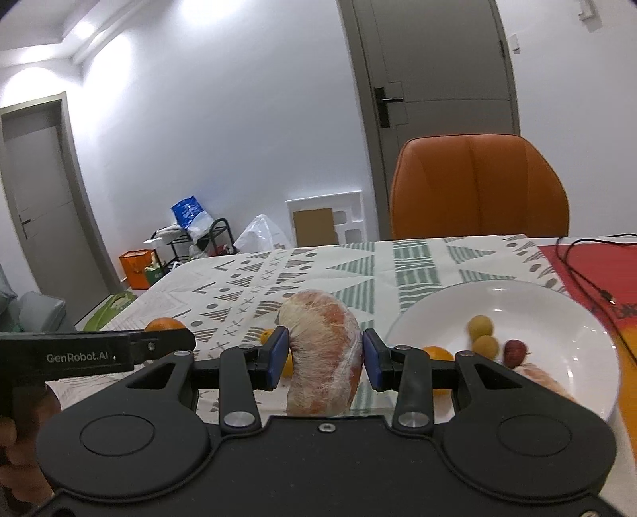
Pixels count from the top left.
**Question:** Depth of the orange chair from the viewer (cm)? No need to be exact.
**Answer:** around 67 cm

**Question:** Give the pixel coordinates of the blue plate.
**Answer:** I don't see a blue plate.

